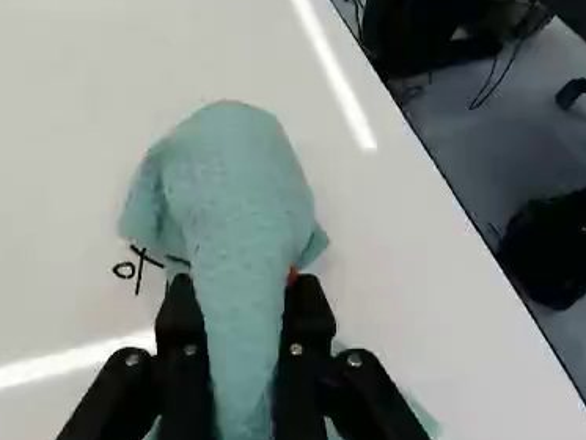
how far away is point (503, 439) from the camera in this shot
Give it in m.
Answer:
It's about 0.196 m away.
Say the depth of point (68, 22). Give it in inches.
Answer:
Roughly 11.8 in.
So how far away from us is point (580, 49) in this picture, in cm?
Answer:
145.4 cm from the camera.
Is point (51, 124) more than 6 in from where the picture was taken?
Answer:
yep
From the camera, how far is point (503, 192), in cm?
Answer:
Point (503, 192) sits about 118.4 cm away.
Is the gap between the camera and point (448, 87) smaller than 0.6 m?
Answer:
nope
